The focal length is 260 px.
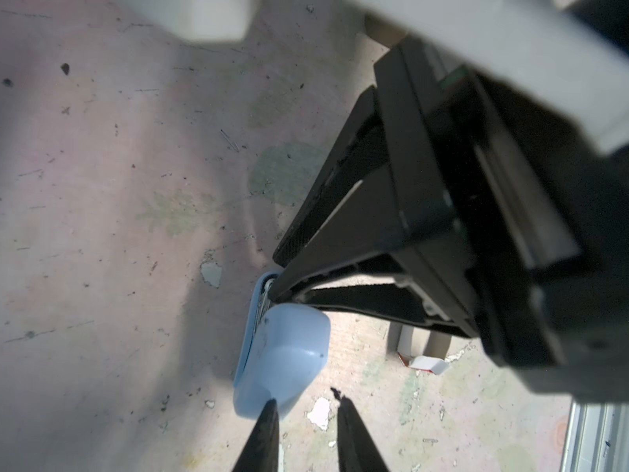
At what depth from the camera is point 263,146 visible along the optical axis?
0.469 feet

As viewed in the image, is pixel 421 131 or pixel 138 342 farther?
pixel 138 342

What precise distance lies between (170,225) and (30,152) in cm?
5.8

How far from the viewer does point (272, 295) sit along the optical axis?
11.3cm

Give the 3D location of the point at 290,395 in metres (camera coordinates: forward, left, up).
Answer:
(0.096, 0.009, -0.056)

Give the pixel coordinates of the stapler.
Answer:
(286, 359)

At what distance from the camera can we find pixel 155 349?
0.388 ft

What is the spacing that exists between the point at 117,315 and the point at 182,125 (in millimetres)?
87

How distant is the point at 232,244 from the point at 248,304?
3.0 centimetres

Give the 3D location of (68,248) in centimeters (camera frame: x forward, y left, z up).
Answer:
(11.0, 10.5, -0.5)

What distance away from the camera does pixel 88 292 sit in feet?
0.366

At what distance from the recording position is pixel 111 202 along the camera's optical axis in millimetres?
117

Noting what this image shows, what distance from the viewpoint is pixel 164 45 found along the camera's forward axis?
0.425ft

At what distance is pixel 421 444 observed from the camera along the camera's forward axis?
0.548ft

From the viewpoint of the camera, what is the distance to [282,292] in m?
0.109

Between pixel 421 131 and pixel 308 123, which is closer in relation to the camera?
pixel 421 131

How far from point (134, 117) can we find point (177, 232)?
0.052 metres

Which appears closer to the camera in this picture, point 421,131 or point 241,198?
point 421,131
